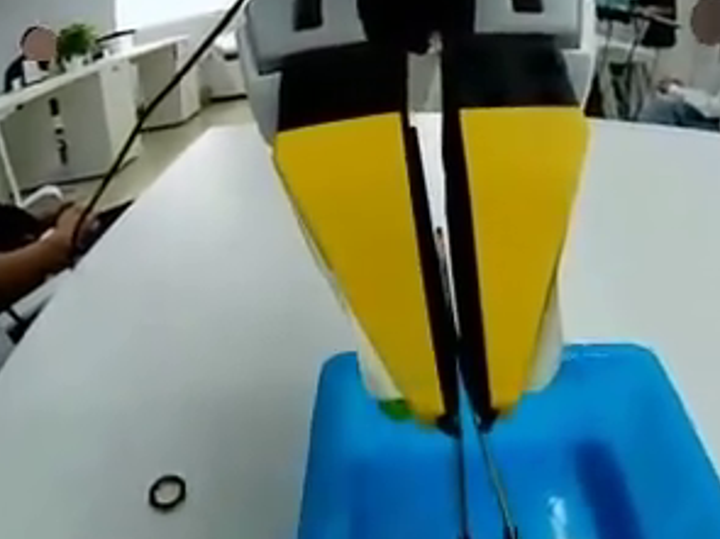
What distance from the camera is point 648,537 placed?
14.1 centimetres

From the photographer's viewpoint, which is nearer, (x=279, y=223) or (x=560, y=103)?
(x=560, y=103)

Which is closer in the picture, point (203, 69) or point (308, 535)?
point (308, 535)

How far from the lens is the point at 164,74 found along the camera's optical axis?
3694 millimetres

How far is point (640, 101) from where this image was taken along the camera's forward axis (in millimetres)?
1867

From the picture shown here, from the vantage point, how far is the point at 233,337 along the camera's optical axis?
0.284m

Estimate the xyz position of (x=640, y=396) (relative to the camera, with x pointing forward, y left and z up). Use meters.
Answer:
(0.162, -0.100, -0.046)

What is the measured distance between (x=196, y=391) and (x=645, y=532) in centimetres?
21.3

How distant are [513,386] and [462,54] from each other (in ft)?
0.205

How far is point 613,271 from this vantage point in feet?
1.016

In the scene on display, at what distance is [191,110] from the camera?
406.9cm

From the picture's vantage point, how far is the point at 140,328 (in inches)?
11.87

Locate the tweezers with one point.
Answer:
[474, 486]

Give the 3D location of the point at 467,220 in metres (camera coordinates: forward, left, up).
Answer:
(0.082, -0.017, 0.008)

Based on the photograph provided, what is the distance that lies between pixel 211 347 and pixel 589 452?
202 mm

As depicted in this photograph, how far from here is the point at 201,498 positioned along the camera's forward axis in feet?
0.630

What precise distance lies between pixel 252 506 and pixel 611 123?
67.9 cm
